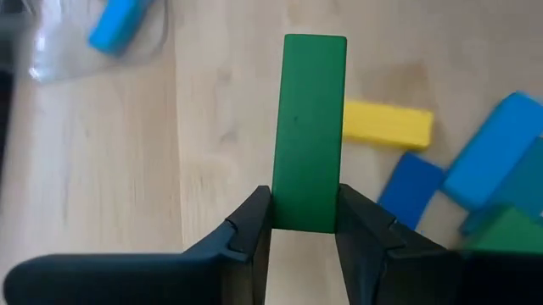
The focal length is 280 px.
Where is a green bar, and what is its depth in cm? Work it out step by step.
Position in the image: (310, 119)
Edge pixels: (302, 230), (317, 35)
Size in pixels = sqrt((317 - 302)**2 + (230 - 35)**2) = 196 px
Real size ~ 7.1 cm
Depth = focal length * real size / size in pixels = 280 * 7.1 / 196 = 10.1 cm
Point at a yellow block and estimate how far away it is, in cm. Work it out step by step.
Position in the image: (383, 124)
Edge pixels: (384, 143), (390, 105)
Size in pixels = sqrt((390 - 384)**2 + (143 - 105)**2) = 38 px
Real size ~ 2.5 cm
Depth = focal length * real size / size in pixels = 280 * 2.5 / 38 = 18.4 cm
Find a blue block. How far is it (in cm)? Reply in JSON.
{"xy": [490, 155], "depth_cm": 16.0}
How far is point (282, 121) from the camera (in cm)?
9.9
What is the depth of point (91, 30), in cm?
25.2
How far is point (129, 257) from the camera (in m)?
0.04
